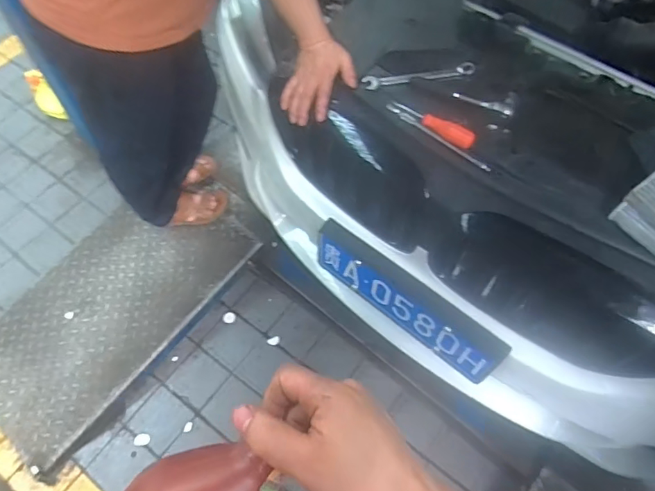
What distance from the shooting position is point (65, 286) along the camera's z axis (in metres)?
1.598

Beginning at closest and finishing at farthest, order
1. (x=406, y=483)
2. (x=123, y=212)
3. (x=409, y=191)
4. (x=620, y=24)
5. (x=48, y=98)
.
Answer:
(x=406, y=483) < (x=409, y=191) < (x=620, y=24) < (x=123, y=212) < (x=48, y=98)

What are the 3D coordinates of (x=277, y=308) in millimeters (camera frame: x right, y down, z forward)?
(-167, 211, 1620)

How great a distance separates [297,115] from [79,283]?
1074 mm

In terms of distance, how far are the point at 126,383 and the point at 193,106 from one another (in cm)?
84.8

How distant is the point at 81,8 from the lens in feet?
2.765

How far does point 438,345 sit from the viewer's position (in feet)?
3.354

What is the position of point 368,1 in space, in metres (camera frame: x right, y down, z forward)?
(0.085, -0.510, 1.017)

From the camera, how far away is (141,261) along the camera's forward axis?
1610 mm

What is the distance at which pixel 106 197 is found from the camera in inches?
73.25

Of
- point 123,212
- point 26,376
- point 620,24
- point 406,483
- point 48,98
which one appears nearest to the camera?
point 406,483

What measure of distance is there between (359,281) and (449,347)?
239 mm

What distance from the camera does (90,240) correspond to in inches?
64.95

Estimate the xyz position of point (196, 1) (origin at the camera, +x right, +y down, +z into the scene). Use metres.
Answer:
(-0.253, -0.469, 0.935)

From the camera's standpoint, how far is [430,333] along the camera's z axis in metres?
1.025

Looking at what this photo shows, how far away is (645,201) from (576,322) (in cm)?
22.0

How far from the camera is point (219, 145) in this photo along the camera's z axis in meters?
1.872

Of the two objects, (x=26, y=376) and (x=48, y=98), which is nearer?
(x=26, y=376)

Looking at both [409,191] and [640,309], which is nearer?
[640,309]

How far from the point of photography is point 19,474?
1.401m

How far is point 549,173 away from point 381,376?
0.933 m

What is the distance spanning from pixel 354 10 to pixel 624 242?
689mm

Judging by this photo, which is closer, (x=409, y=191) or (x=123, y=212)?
(x=409, y=191)
